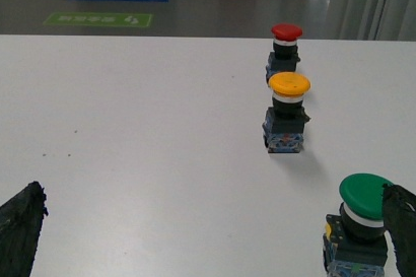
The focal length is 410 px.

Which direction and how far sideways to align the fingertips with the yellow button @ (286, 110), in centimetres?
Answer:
Right 9.5 cm
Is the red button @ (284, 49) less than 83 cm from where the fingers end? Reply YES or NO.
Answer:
YES
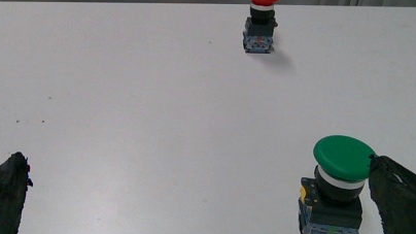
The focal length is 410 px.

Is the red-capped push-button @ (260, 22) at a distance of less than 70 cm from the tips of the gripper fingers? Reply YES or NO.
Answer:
YES
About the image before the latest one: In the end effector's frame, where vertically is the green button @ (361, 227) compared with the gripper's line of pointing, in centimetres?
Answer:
Down 11.2 cm
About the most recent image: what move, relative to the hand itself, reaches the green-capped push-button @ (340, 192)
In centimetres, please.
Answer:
Right 9.9 cm, down 11.0 cm and forward 9.7 cm
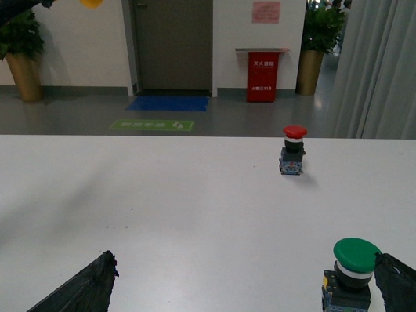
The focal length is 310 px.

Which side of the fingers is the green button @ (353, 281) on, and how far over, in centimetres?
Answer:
Right 9.9 cm
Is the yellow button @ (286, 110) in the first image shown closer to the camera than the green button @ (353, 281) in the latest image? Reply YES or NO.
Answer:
NO
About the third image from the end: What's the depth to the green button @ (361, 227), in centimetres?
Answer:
~23.7 cm
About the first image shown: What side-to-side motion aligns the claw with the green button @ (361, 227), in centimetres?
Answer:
Right 10.3 cm
